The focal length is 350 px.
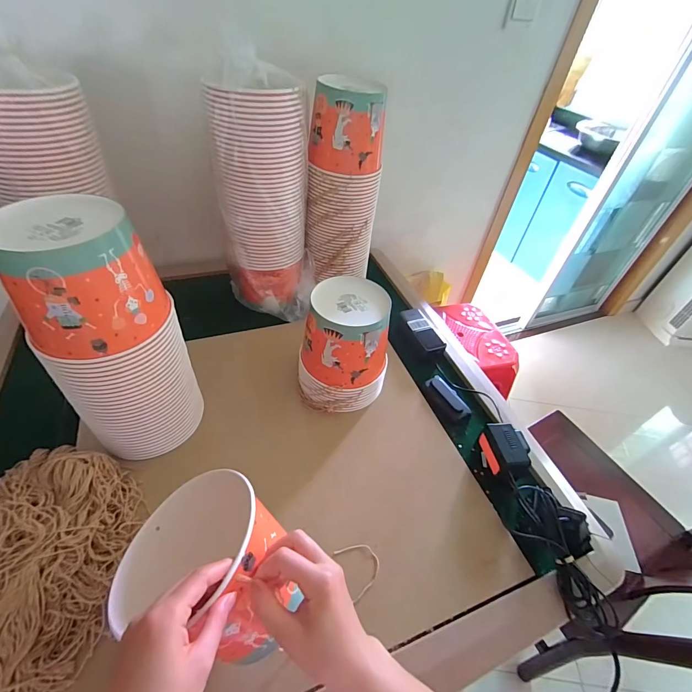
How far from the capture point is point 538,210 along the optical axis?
231.4cm

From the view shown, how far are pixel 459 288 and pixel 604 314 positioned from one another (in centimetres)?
156.2

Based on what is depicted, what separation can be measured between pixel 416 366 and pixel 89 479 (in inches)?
22.62

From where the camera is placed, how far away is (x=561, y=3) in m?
0.903

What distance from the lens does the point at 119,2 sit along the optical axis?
0.656 meters

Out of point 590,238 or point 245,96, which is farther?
point 590,238

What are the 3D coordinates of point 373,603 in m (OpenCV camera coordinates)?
(0.036, 0.331, 0.455)

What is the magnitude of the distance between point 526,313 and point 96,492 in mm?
2175

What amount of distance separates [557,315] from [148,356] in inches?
92.72

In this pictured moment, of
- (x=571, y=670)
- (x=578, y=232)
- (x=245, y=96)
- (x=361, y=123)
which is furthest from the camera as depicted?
(x=578, y=232)

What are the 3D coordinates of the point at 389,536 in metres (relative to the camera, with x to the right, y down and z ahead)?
(0.063, 0.279, 0.520)

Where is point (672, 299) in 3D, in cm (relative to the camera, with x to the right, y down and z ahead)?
(199.1, -28.4, 215.9)

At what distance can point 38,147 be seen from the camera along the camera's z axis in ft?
1.618

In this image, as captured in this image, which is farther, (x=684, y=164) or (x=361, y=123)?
(x=684, y=164)

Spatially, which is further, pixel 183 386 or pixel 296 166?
pixel 296 166

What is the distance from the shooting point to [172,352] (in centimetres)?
53.0

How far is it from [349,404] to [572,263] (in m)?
1.845

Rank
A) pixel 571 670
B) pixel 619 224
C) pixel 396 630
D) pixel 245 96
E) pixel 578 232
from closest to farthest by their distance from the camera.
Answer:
pixel 396 630, pixel 245 96, pixel 571 670, pixel 578 232, pixel 619 224

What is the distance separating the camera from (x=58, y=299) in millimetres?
359

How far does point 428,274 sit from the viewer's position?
4.474ft

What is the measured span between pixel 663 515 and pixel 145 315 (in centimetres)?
125.2

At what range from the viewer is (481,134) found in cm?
112.3

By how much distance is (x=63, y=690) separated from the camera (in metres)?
0.378
